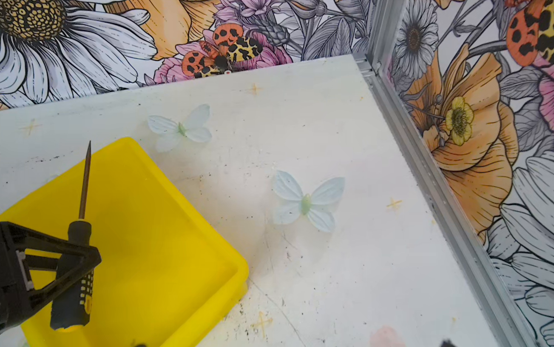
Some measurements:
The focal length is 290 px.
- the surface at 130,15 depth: 48 centimetres
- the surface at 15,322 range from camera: 18 centimetres
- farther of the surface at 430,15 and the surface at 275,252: The surface at 430,15
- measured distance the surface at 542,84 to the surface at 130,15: 57 centimetres
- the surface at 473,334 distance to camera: 30 centimetres
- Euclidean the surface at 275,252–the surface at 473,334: 25 centimetres
